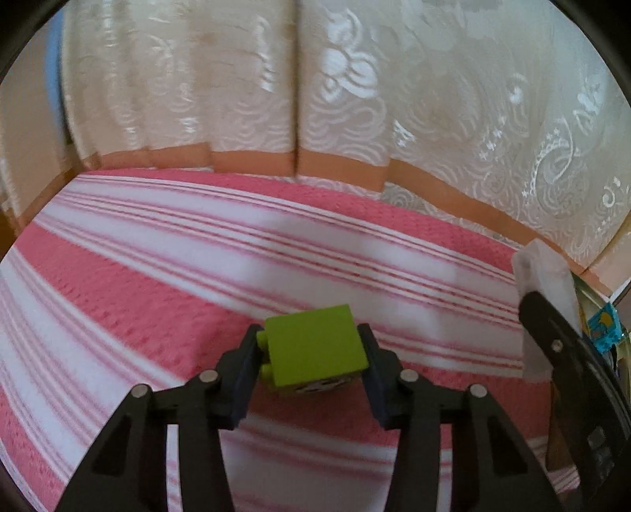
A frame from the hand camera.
Which direction, right or left, would a robot push the lime green toy brick at (x=314, y=345) to get it to the pink striped cloth at (x=141, y=274)?
left
Check this for me: is the lime green toy brick at (x=314, y=345) narrower than 8.8 cm? (yes/no)
yes
The lime green toy brick at (x=314, y=345) is staying where it is; to get the pink striped cloth at (x=141, y=274) there, must it go farther from the camera or closer to it?
closer
